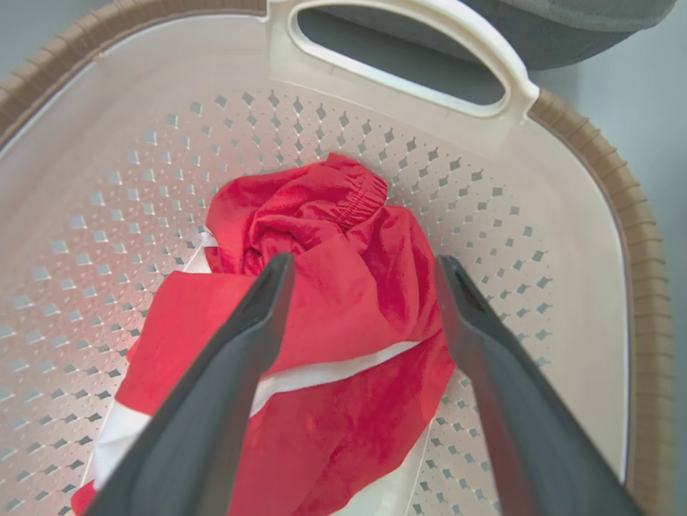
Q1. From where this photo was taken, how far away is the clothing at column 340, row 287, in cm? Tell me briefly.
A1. Close to 16.1 cm.

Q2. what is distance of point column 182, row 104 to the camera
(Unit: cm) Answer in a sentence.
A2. The camera is 16.2 cm from point column 182, row 104.

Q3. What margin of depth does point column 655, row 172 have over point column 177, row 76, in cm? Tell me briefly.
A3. Around 18.4 cm deeper.

